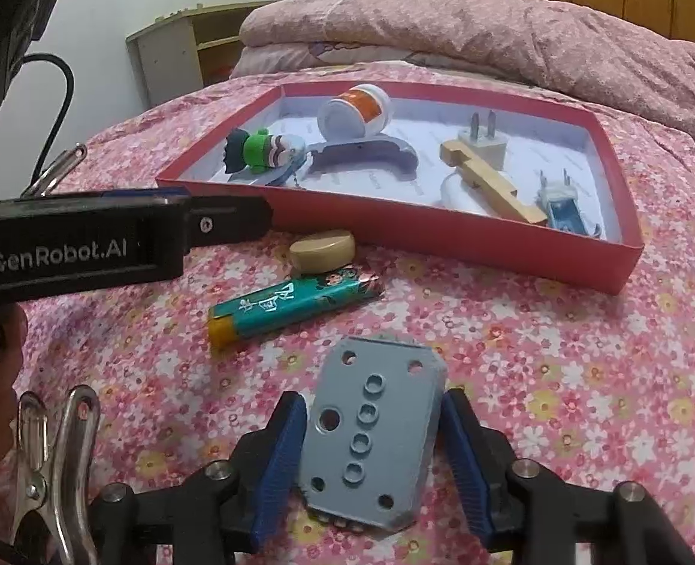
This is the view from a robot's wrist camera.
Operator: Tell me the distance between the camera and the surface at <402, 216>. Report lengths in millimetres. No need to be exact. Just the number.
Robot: 163
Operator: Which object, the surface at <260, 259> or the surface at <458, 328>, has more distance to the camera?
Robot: surface at <260, 259>
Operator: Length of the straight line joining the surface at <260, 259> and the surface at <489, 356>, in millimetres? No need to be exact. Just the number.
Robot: 123
